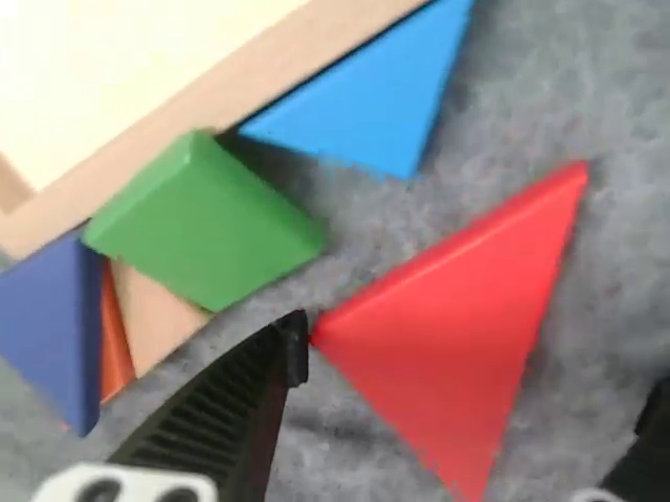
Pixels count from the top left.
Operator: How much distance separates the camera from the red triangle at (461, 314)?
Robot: 10.6 cm
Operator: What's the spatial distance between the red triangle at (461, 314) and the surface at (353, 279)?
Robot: 2.6 cm
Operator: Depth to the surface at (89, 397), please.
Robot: 13.3 cm
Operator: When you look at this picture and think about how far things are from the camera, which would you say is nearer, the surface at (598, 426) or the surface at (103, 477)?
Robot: the surface at (103, 477)
